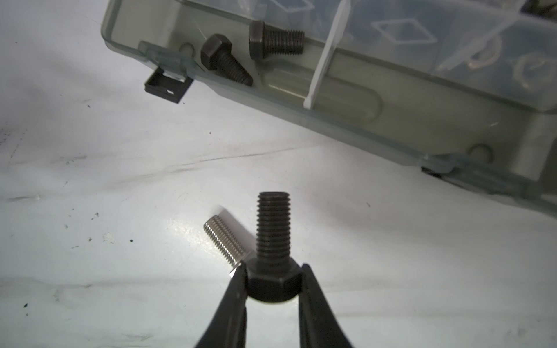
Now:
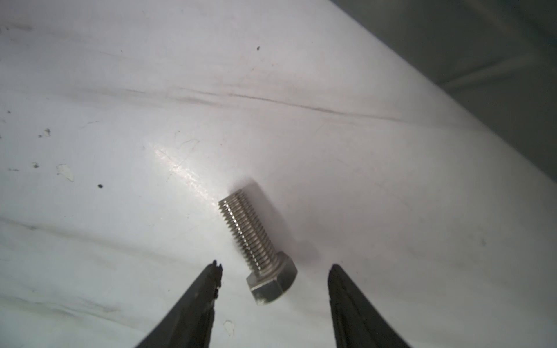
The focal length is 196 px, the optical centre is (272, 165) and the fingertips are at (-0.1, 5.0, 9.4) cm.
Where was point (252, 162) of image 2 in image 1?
[221, 197]
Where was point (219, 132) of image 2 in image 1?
[198, 184]
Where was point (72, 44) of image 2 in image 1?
[109, 158]
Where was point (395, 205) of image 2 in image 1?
[310, 198]
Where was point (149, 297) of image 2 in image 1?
[172, 316]
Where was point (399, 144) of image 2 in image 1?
[299, 161]
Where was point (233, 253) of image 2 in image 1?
[221, 261]
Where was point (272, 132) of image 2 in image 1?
[228, 175]
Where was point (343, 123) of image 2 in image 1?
[265, 158]
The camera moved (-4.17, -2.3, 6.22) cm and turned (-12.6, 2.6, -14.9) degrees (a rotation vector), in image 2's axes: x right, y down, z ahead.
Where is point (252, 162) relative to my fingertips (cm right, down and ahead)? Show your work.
Same point in image 1: (221, 197)
Lens distortion: small
With the camera's turn undone = (221, 197) rotated by (12.6, -2.6, 14.9) degrees = (211, 139)
Shift in x = 211 − 252 = -41 px
Pixels from centre = 211 − 272 = -61 px
Depth = (focal length × move right − pixels from centre × move ahead) / shift = (196 × (-4.17) − (-61) × 6.22) / (-41) = (-817.32 − (-379.42)) / (-41) = -437.9 / (-41) = 10.7 cm
Right of the camera = (x − centre x) × depth / focal length = (252 − 272) × 10.7 / 196 = -1.1 cm
Down from the camera = (y − centre y) × depth / focal length = (162 − 165) × 10.7 / 196 = -0.2 cm
Offset = (right, down, depth) − fingertips = (-1.1, -0.2, 10.7) − (-0.1, 5.0, 9.4) = (-1.0, -5.2, 1.3) cm
Would closing now pinch that exact spot? no
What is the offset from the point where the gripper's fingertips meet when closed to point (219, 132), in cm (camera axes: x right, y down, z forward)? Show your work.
Same point in image 1: (198, 184)
Lens distortion: small
With the camera's turn undone = (198, 184) rotated by (12.6, -2.6, 14.9) degrees = (190, 120)
Shift in x = 190 − 219 = -29 px
Pixels from centre = 190 − 272 = -82 px
Depth = (focal length × move right − pixels from centre × move ahead) / shift = (196 × (-4.17) − (-82) × 6.22) / (-29) = (-817.32 − (-510.04)) / (-29) = -307.28 / (-29) = 10.6 cm
Right of the camera = (x − centre x) × depth / focal length = (219 − 272) × 10.6 / 196 = -2.9 cm
Down from the camera = (y − centre y) × depth / focal length = (132 − 165) × 10.6 / 196 = -1.8 cm
Offset = (right, down, depth) − fingertips = (-2.9, -1.8, 10.6) − (-0.1, 5.0, 9.4) = (-2.8, -6.8, 1.2) cm
Would closing now pinch that exact spot? no
